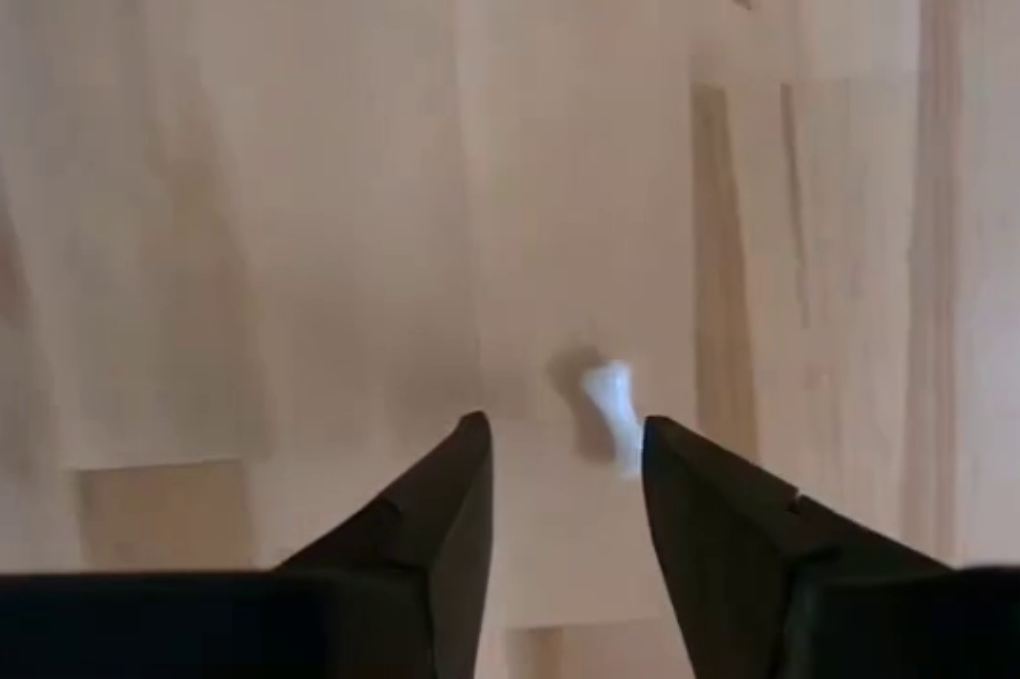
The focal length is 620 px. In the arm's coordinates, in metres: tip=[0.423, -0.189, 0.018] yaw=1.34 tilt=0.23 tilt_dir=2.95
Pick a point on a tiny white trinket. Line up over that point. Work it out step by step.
Tiny white trinket: pixel (611, 409)
Where the gripper would land: (568, 410)
Gap right in the image ≈ 0.009 m
Gap up in the image ≈ 0.000 m
Image right, in the arm's axes = (cos(yaw), sin(yaw)) = (cos(1.34), sin(1.34)) = (0.229, 0.973)
Image up, in the arm's axes = (-sin(yaw), cos(yaw)) = (-0.973, 0.229)
Move = gap right × image right + gap up × image up = 0.009 × (0.229, 0.973) + 0.000 × (-0.973, 0.229) = (0.002, 0.009) m
Target = tip + move = (0.423, -0.189) + (0.002, 0.009) = (0.425, -0.180) m
Length of the move = √(0.002² + 0.009²) = 0.009 m
Lined up to begin with (within 0.02 m)? 0.009 < 0.02, so yes
